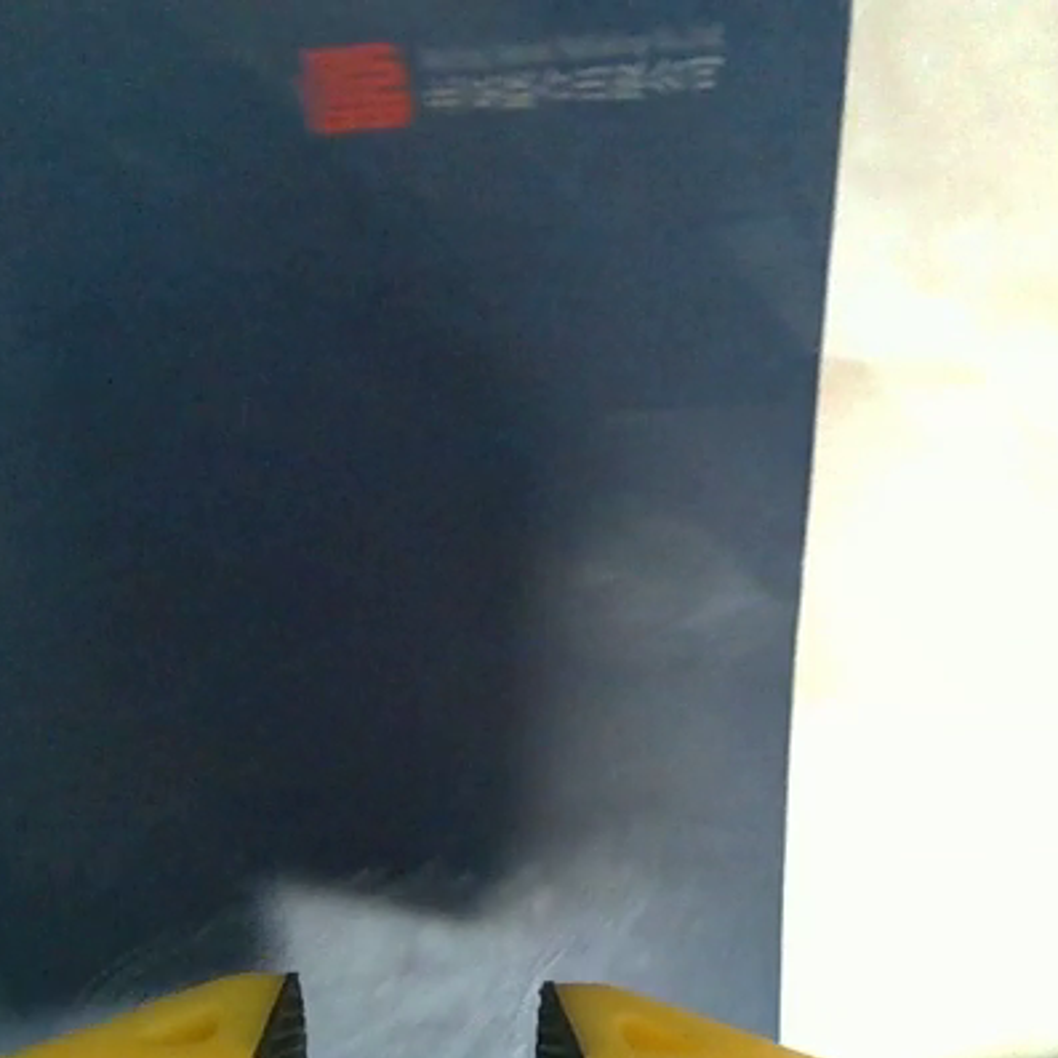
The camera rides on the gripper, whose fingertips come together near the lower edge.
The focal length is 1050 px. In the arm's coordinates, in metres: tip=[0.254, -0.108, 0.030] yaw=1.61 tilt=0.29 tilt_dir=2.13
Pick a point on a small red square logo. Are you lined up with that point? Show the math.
Small red square logo: pixel (358, 86)
Going straight down, the gripper lands at: (376, 911)
Error right in the image ≈ -0.002 m
Error up in the image ≈ 0.079 m
Image right, in the arm's axes = (cos(yaw), sin(yaw)) = (cos(1.61), sin(1.61)) = (-0.039, 0.999)
Image up, in the arm's axes = (-sin(yaw), cos(yaw)) = (-0.999, -0.039)
Move = error right × image right + error up × image up = -0.002 × (-0.039, 0.999) + 0.079 × (-0.999, -0.039) = (-0.079, -0.005) m
Target = tip + move = (0.254, -0.108) + (-0.079, -0.005) = (0.175, -0.113) m
Distance to move = √((-0.079)² + (-0.005)²) = 0.079 m
Lined up (within 0.02 m)? 0.079 ≥ 0.02, so no
